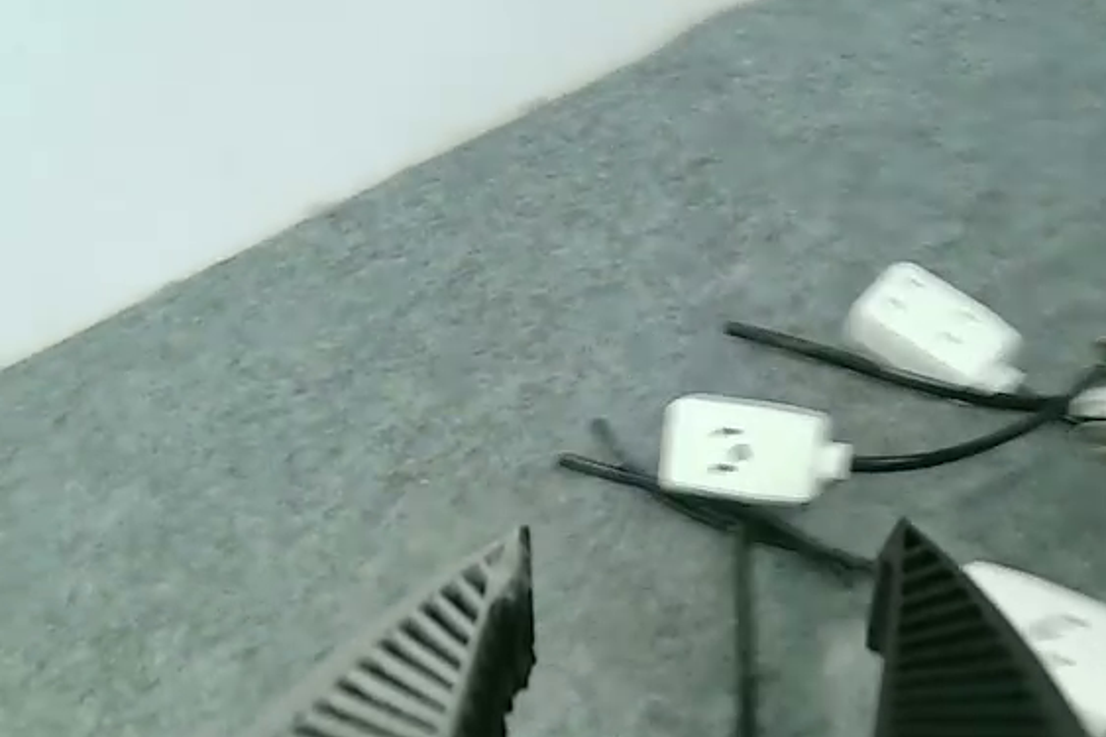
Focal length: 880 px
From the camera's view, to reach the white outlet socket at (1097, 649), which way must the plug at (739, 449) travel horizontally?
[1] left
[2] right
2
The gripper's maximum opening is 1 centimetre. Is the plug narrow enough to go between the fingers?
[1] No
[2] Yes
1
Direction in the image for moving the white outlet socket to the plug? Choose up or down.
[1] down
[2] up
2
